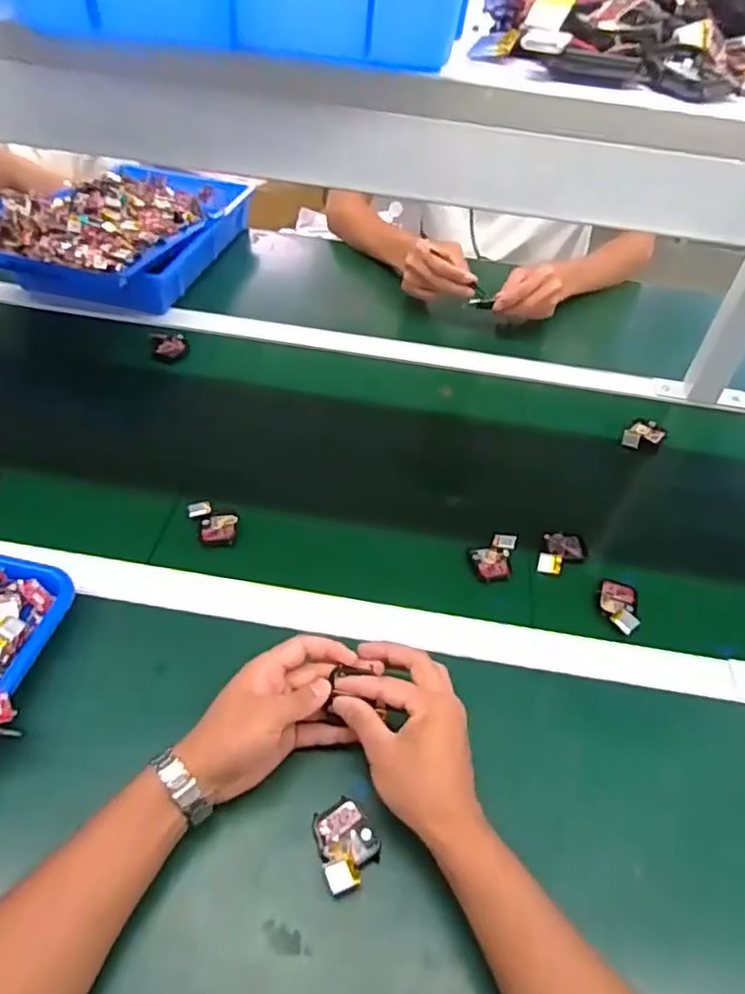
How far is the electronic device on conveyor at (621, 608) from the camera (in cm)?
61.8
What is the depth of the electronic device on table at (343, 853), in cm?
45.4
